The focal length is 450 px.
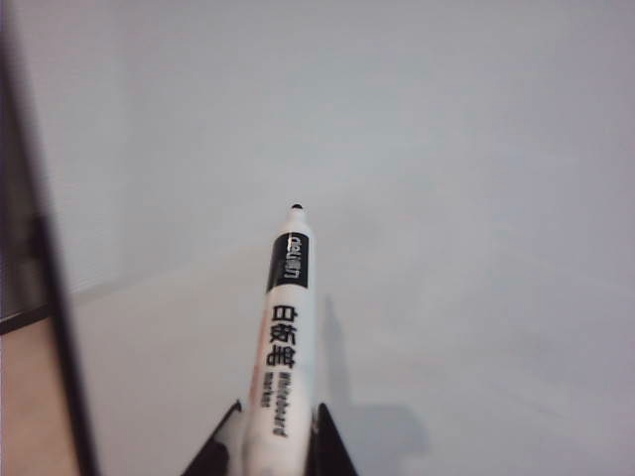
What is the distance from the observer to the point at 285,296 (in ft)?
0.420

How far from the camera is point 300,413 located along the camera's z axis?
96mm

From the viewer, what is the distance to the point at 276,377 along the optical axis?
10.6 cm

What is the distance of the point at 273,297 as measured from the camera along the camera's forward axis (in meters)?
0.128

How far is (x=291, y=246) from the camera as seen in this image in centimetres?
14.6

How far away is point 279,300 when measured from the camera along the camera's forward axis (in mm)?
126
